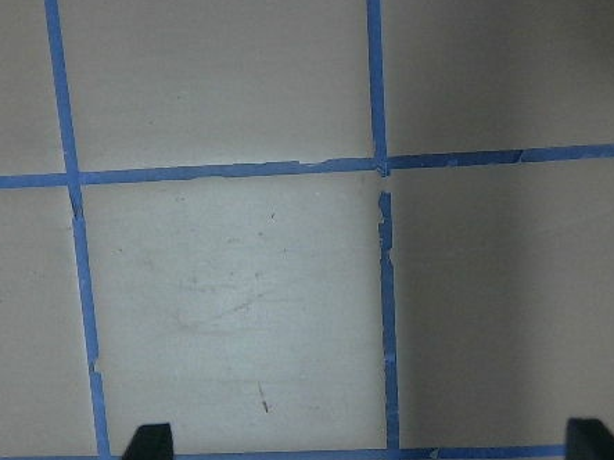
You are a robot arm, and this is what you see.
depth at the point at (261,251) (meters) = 0.496
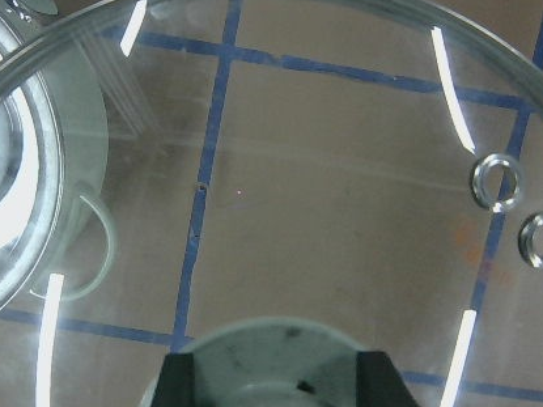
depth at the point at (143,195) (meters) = 0.446
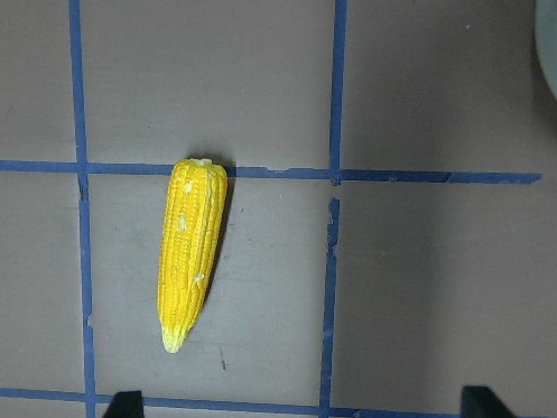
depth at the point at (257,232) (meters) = 0.489
